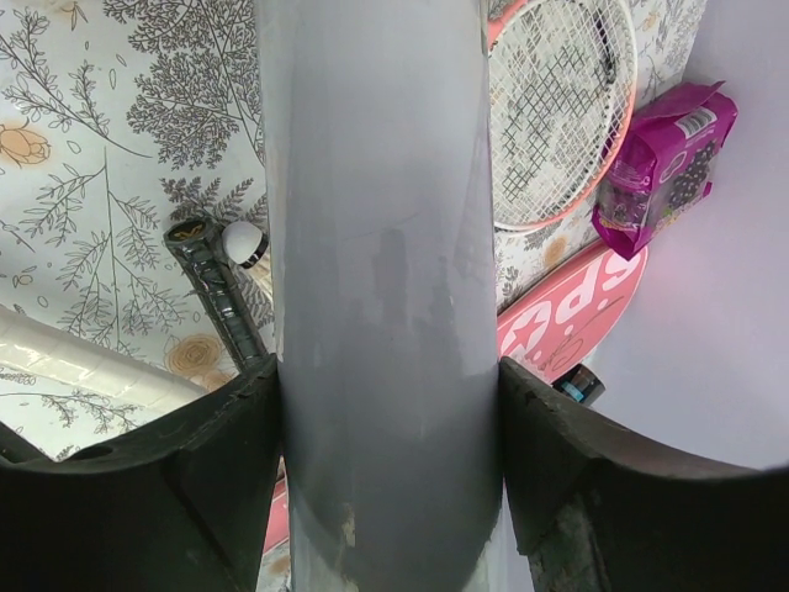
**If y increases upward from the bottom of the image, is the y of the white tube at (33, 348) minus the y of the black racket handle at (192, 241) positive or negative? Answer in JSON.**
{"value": "negative"}

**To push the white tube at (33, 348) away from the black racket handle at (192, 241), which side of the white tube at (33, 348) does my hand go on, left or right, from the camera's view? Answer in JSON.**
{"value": "right"}

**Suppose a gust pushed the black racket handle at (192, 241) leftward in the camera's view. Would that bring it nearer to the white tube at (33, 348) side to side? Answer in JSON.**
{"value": "yes"}

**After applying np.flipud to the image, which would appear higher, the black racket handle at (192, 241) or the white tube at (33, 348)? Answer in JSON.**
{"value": "the white tube"}

